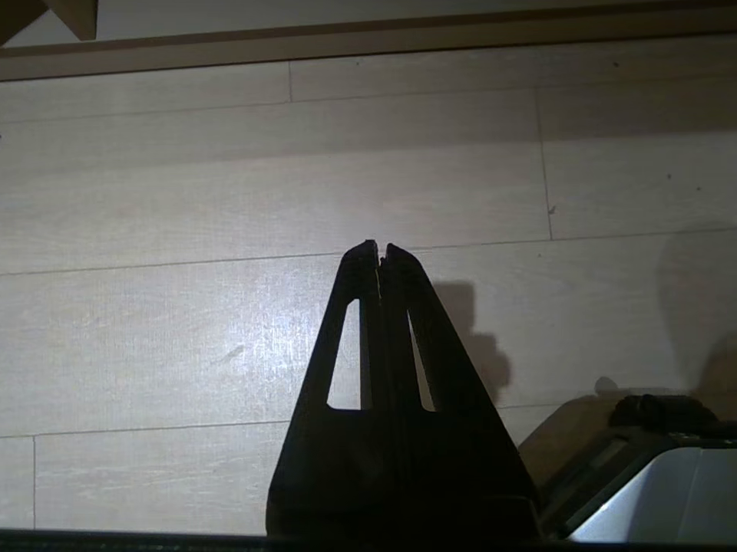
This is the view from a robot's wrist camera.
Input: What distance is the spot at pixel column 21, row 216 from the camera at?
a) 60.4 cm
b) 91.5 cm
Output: a
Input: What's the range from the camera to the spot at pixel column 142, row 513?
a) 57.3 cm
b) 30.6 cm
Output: a
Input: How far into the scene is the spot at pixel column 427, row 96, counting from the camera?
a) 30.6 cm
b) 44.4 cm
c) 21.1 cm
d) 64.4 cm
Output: d
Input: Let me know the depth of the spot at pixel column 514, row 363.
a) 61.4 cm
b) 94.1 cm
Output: a
